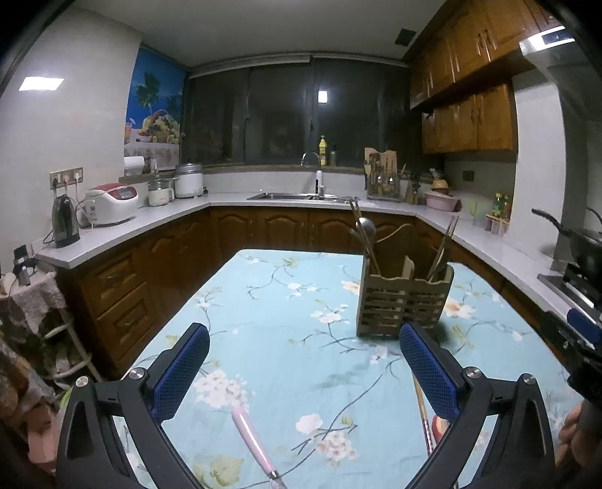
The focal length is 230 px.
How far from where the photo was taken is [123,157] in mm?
1135

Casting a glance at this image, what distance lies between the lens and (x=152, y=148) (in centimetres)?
148.5

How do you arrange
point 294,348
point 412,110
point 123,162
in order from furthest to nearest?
point 412,110
point 123,162
point 294,348

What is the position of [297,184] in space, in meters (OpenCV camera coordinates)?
(-0.043, -0.550, 1.924)

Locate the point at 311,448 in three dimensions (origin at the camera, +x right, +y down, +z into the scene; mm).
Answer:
(9, 204, 186)

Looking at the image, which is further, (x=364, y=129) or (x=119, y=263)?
(x=364, y=129)

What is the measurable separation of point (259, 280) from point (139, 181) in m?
1.375

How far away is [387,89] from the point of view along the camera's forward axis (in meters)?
1.671

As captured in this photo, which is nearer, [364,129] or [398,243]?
[398,243]

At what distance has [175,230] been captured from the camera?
116.6 centimetres

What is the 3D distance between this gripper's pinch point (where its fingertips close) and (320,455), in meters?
0.178

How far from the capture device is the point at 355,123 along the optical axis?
181.5 centimetres

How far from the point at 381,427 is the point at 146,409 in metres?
0.259

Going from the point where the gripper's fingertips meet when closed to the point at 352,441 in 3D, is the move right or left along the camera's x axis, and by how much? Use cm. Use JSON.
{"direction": "right", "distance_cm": 5.3}

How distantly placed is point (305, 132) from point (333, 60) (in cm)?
79.3

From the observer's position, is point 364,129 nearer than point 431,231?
No

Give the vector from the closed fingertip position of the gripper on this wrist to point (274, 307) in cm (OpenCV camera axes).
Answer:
(-5.3, 7.2, 32.1)

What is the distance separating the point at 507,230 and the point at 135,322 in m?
1.824

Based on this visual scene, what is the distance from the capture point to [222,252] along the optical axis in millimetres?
1611

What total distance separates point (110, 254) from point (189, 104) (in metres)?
1.895

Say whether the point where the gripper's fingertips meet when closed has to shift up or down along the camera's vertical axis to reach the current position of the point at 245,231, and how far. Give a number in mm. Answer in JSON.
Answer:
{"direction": "up", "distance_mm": 166}

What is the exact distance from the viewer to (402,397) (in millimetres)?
245

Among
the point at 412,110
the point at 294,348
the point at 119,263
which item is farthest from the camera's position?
the point at 412,110

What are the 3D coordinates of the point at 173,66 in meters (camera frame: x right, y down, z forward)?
(-1.152, -1.652, 1.415)

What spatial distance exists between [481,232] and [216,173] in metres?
2.042

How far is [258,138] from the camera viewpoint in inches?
75.48

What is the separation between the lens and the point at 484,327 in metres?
0.367
